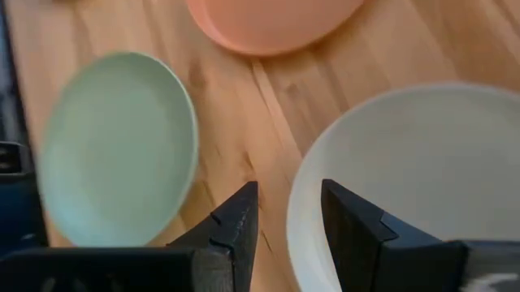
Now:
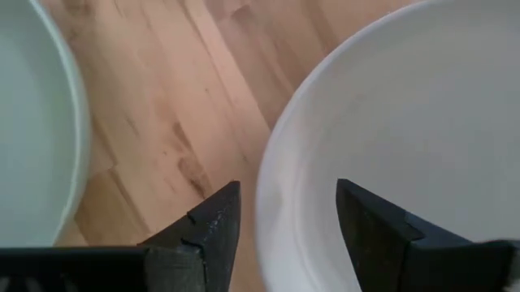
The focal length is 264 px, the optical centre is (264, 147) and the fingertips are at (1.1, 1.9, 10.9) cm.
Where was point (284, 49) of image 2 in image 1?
[315, 110]
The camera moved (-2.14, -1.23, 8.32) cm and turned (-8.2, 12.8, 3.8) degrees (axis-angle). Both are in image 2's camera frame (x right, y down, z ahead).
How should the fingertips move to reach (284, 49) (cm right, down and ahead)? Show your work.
Same point in image 1: (315, 110)
Lens distortion: small
Without the rotation = (315, 110) rotated by (8.2, -12.8, -3.8) degrees = (252, 70)
Shift in x = 252 − 284 = -32 px
Pixels from centre = 252 − 264 = -12 px
Depth = (focal length × move right − pixels from centre × move ahead) / shift = (264 × (-2.14) − (-12) × 8.32) / (-32) = (-564.96 − (-99.84)) / (-32) = -465.12 / (-32) = 14.5 cm
Right of the camera = (x − centre x) × depth / focal length = (284 − 264) × 14.5 / 264 = 1.1 cm
Down from the camera = (y − centre y) × depth / focal length = (49 − 147) × 14.5 / 264 = -5.4 cm
Offset = (right, down, depth) − fingertips = (1.1, -5.4, 14.5) − (1.1, 1.9, 10.9) = (0.0, -7.3, 3.6) cm
Between the fingers? no
